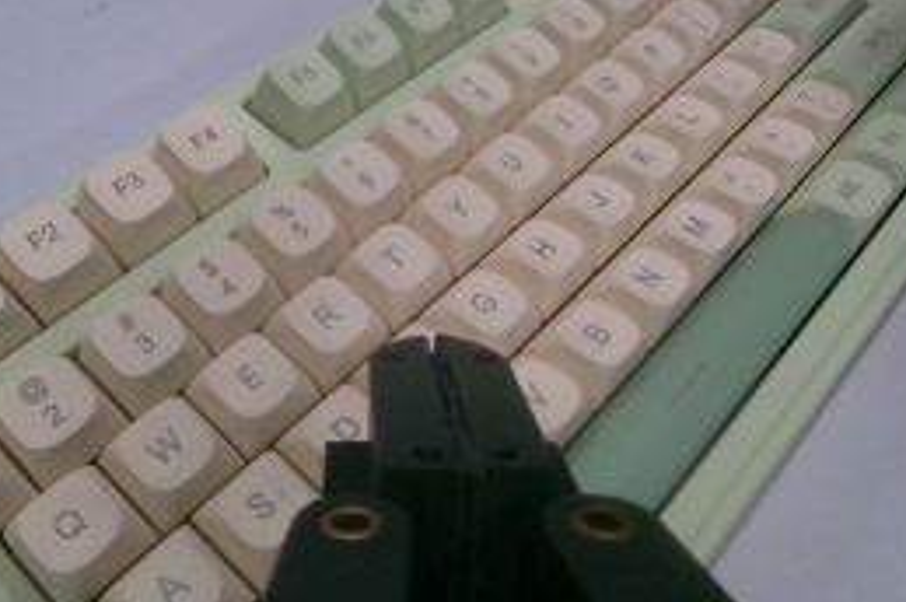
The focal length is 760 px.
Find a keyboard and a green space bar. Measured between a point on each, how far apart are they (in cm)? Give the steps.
Keyboard: at (613, 159), depth ≈ 16.8 cm
Green space bar: at (634, 453), depth ≈ 13.1 cm
Gap in the image plane ≈ 6.1 cm
Depth gap = 16.8 - 13.1 = 3.7 cm
Total distance = sqrt(gap in the image plane^2 + depth gap^2) = sqrt(6.1^2 + 3.7^2) = 7.1 cm
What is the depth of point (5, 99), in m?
0.217
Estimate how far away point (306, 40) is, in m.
0.176
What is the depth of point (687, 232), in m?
0.157
